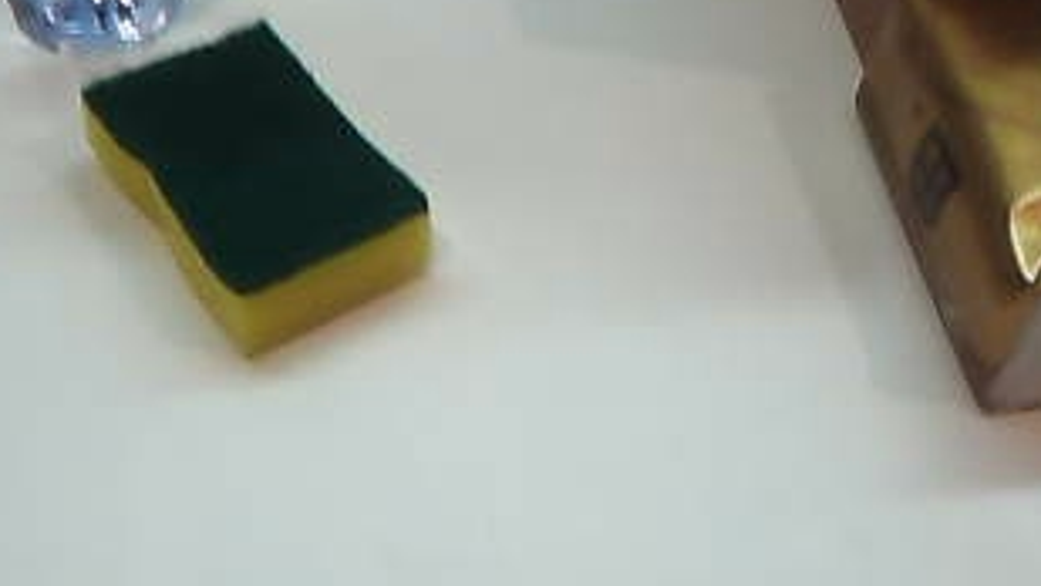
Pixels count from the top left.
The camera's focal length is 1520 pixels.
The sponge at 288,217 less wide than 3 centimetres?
No
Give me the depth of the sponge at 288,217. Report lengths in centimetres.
46.4 centimetres
